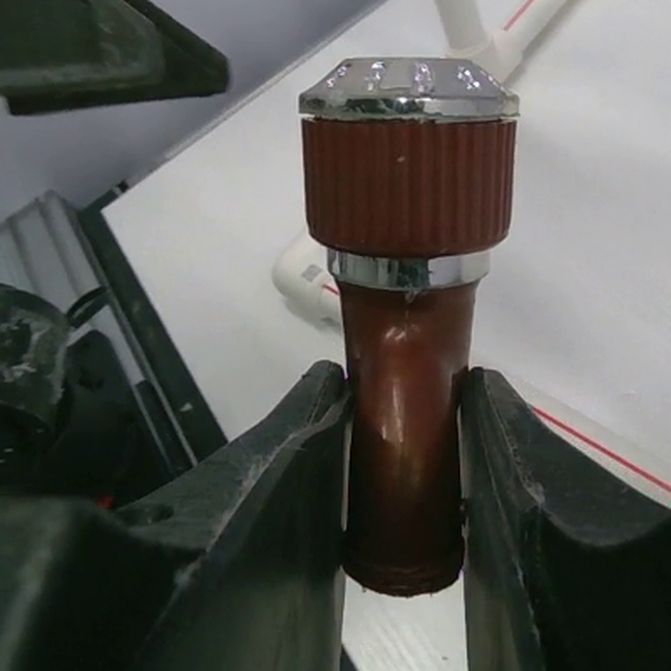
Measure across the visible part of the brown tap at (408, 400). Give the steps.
Actual size ≈ 8.5 cm
Edge pixels: (408, 59), (408, 594)
Apparent size = 594 − 59 = 535 px
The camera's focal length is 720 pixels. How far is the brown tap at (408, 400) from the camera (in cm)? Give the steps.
Depth = focal length × actual size / apparent size = 720 × 8.5 / 535 = 11.4 cm
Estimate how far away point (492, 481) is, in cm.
9.2
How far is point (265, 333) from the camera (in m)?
0.47
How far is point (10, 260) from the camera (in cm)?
59.3
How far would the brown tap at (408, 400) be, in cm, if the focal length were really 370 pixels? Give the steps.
Depth = focal length × actual size / apparent size = 370 × 8.5 / 535 = 5.9 cm
